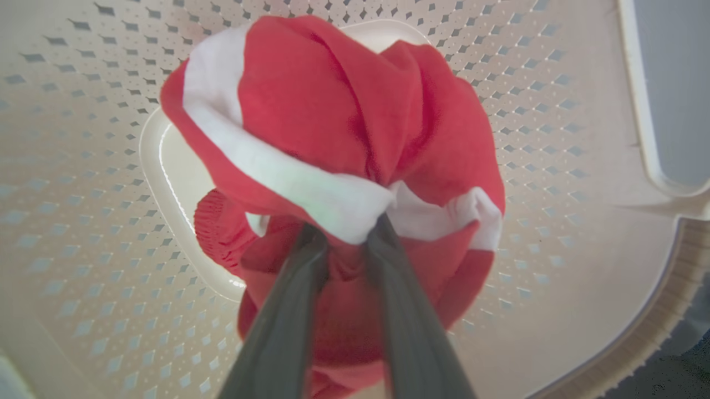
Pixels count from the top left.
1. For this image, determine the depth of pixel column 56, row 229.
approximately 13.3 centimeters
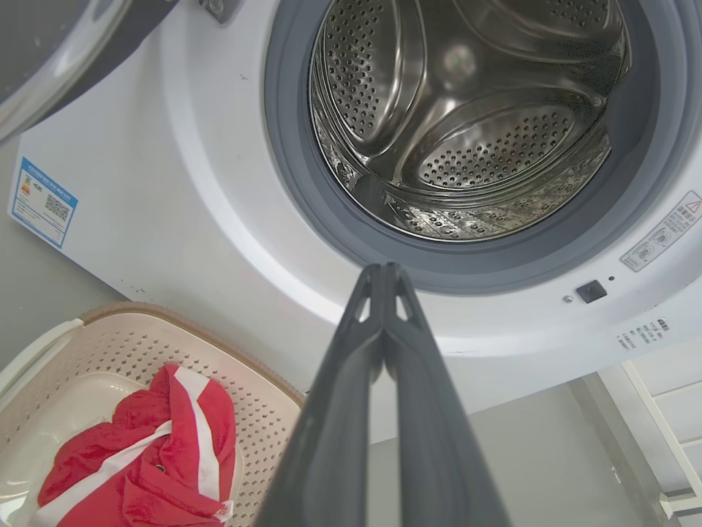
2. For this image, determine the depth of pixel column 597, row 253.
approximately 31.8 centimeters
